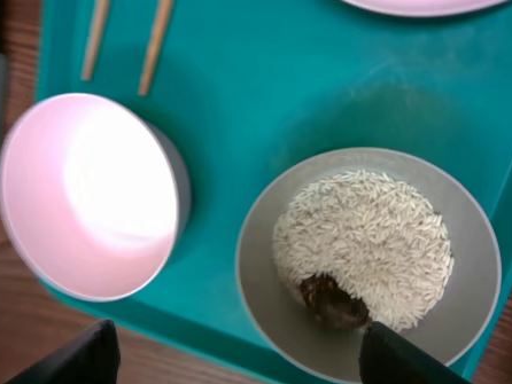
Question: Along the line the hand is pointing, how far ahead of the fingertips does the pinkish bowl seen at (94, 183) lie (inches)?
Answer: 6.3 in.

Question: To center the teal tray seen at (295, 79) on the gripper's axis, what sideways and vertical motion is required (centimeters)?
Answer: 3.2 cm to the right, 4.8 cm up.

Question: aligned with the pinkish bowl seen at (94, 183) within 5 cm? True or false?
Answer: False.

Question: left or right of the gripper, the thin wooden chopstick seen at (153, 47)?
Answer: Left.

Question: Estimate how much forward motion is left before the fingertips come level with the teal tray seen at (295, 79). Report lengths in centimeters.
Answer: 15.1 cm.

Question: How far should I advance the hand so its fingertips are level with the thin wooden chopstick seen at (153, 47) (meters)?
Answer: 0.175 m.

